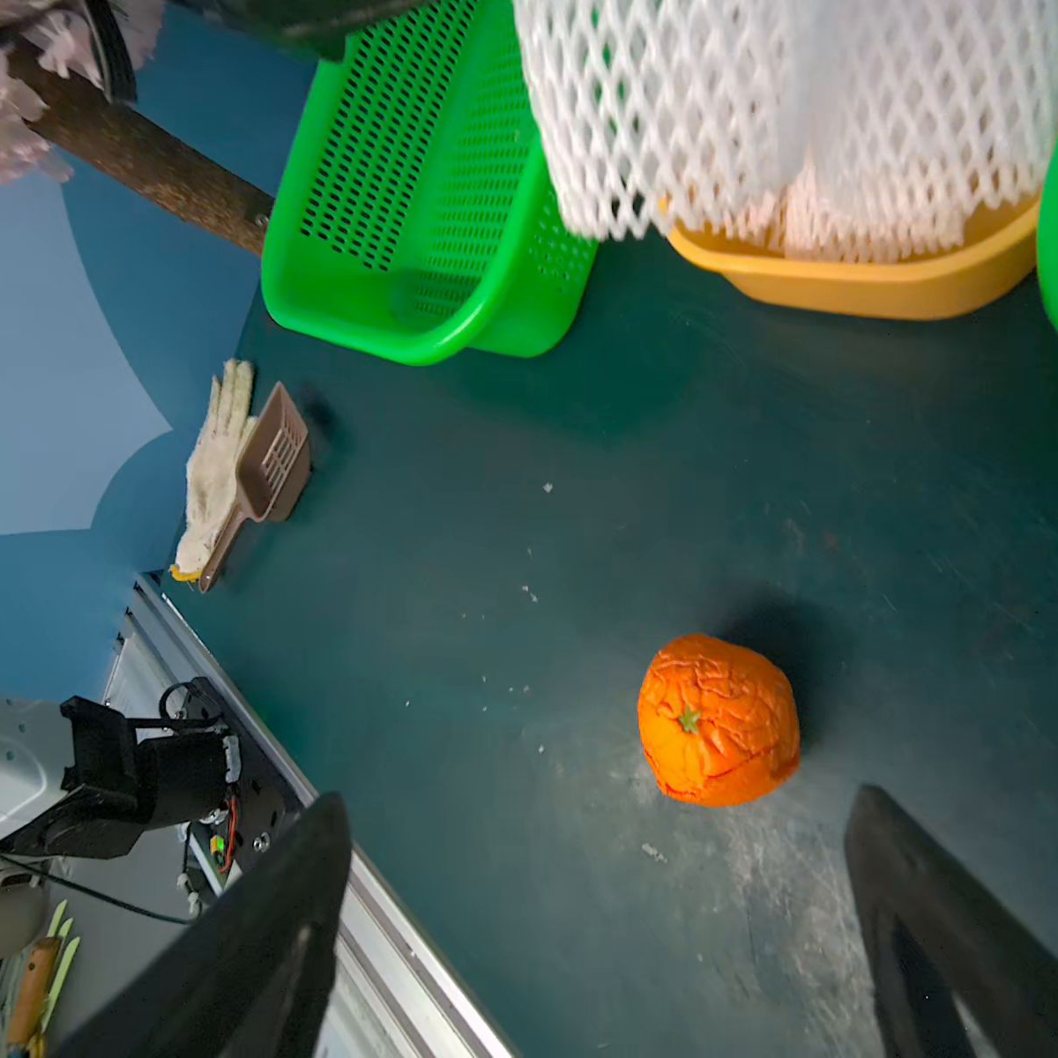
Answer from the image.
Which side of the frame should the arm head for if it wants to avoid the orange at [716, 703]: left or right?

left

Would the orange at [716, 703] appear on the right or left if this photo were shown mirrored?

left

